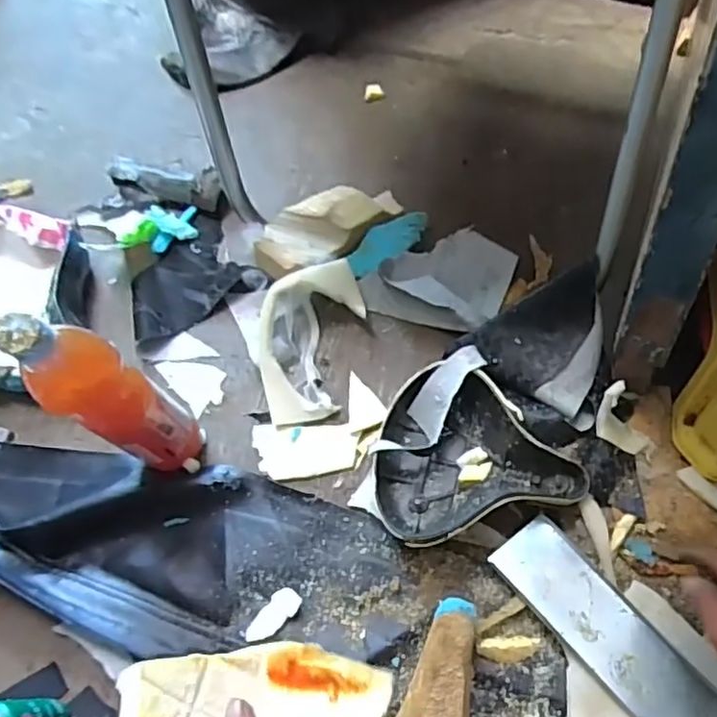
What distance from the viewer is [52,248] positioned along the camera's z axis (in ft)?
2.781

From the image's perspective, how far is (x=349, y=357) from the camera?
2.386 ft

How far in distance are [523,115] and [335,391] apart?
0.441 meters

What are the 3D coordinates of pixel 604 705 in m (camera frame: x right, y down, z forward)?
(0.213, 0.303, 0.476)

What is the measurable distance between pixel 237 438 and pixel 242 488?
0.059 m

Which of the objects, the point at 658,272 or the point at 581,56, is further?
the point at 581,56

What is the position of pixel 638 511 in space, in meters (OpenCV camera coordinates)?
(0.276, 0.149, 0.568)

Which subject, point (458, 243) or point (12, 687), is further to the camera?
point (458, 243)

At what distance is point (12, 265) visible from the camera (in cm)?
82.5

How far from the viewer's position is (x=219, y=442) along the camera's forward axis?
0.704 m

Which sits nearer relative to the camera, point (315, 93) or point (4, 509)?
point (4, 509)

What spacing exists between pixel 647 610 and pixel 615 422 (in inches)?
7.48

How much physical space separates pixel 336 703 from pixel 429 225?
0.552 metres

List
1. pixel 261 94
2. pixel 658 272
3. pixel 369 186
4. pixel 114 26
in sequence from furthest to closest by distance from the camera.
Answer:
pixel 114 26
pixel 261 94
pixel 369 186
pixel 658 272

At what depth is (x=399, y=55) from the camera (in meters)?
0.947

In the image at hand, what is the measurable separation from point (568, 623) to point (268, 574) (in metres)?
0.294

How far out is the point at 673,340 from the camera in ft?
1.826

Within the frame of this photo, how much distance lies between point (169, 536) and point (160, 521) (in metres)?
0.019

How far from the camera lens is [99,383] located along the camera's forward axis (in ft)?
1.879

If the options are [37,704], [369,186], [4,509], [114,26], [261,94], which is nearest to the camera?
[37,704]

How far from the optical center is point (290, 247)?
749 millimetres

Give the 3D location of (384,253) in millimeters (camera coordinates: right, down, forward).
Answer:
(37, -110, 757)

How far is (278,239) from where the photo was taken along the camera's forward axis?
75.4cm
